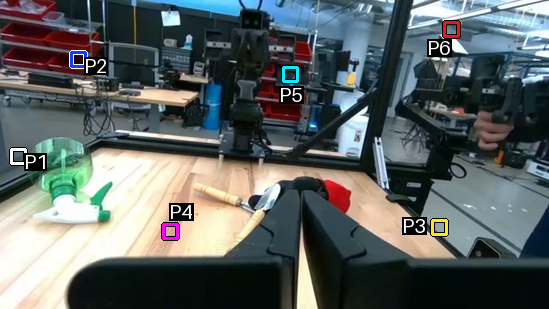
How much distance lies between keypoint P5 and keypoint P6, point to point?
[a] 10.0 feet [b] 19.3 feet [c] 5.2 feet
[a]
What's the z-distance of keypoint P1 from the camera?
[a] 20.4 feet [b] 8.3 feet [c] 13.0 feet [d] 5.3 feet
[b]
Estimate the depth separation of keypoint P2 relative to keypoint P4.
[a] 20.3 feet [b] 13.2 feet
[b]
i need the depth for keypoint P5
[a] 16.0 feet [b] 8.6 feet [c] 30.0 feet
[a]
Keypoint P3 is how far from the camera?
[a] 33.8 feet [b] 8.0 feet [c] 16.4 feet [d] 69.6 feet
[b]
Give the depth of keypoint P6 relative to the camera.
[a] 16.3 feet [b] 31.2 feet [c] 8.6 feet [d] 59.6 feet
[a]
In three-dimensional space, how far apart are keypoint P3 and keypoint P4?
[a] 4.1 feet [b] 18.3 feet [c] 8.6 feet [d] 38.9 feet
[c]
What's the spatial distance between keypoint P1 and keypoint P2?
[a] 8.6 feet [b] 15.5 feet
[a]
